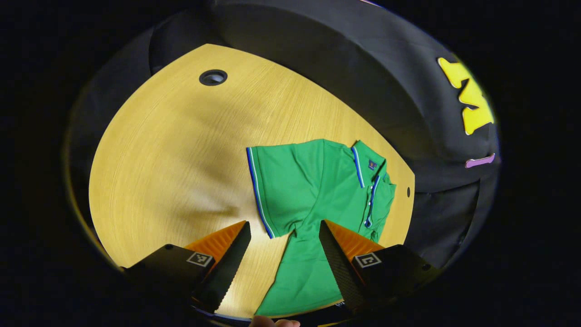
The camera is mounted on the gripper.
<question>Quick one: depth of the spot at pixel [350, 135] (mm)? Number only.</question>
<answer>325</answer>
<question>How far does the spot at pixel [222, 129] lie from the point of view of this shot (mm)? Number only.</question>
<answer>198</answer>
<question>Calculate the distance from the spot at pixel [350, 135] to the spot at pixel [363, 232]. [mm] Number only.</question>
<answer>268</answer>
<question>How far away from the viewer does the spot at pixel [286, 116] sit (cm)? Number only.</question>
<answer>25.4</answer>
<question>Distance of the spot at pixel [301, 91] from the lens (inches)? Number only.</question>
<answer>11.1</answer>
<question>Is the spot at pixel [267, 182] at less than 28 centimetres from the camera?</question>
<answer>yes</answer>
